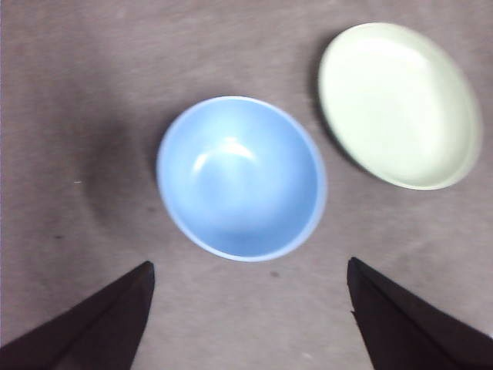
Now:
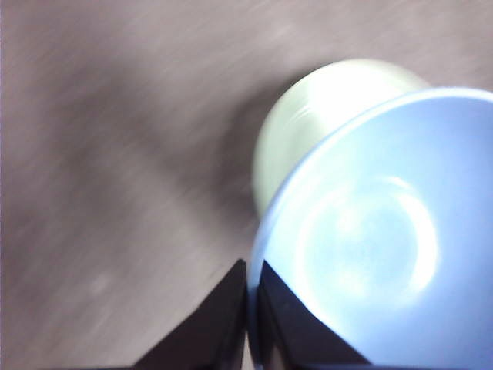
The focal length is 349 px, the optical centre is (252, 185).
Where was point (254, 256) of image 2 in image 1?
moved
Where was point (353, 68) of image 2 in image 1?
[390, 26]
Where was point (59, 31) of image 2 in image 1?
out of view
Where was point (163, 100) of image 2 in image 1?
[253, 33]
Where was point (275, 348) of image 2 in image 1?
on the gripper
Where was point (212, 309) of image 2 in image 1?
on the gripper
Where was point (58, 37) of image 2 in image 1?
out of view
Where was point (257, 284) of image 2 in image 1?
on the gripper
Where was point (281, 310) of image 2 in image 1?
on the gripper
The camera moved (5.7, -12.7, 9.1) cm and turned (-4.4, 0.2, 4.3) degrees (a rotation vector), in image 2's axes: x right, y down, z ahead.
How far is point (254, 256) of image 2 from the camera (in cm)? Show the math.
Same point in image 1: it moved, so can't triangulate
Estimated depth ≈ 10.5 cm
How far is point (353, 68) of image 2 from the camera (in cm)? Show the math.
Same point in image 1: (390, 26)
Lens distortion: small
Without the rotation = (390, 26) rotated by (4.4, -0.2, -4.3) degrees = (380, -18)
Disparity in y = -18 - 68 = -86 px
Pixels from centre = -18 - 185 = -203 px
Depth = (focal length · move down - pixels from centre · move ahead) / disparity = (349 · (-12.7) - (-203) · 9.1) / (-86) = (-4432.3 - (-1847.3)) / (-86) = -2585 / (-86) = 30.1 cm
